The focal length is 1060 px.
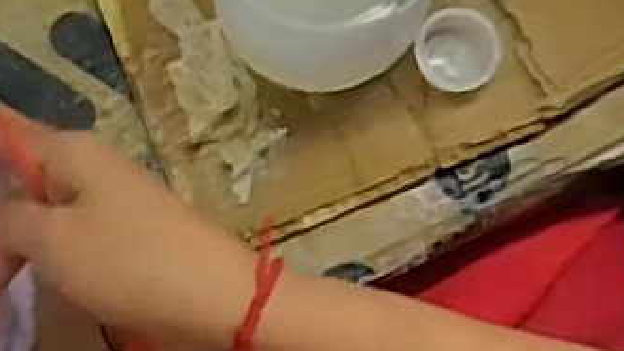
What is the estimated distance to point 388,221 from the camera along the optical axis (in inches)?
18.22

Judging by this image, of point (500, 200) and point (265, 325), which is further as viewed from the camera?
point (500, 200)

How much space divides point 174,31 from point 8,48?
0.079m

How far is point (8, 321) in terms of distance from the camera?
414mm

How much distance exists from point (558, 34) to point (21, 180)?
24.9 centimetres

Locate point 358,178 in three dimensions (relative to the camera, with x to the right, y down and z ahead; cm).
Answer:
(2.0, 0.1, 46.3)

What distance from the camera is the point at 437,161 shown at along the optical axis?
46.7cm

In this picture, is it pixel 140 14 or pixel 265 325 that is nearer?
pixel 265 325

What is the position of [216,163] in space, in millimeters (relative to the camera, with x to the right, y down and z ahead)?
(-41, -5, 455)

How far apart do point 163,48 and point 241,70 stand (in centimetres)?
3.8

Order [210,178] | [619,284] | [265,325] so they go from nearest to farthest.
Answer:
[265,325] → [210,178] → [619,284]

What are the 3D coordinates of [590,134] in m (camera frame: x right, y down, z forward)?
(0.124, -0.018, 0.485)

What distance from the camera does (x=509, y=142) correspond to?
0.470m

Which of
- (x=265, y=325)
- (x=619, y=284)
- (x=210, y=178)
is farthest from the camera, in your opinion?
(x=619, y=284)

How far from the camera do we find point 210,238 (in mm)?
329

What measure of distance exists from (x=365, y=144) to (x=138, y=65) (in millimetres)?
107

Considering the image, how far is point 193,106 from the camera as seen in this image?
0.454 meters

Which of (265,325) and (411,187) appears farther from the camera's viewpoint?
(411,187)

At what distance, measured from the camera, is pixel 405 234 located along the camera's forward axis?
463 millimetres

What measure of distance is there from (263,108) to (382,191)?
0.063 m

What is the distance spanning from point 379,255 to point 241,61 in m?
0.104

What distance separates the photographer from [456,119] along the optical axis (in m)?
0.475

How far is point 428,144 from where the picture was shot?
464 mm
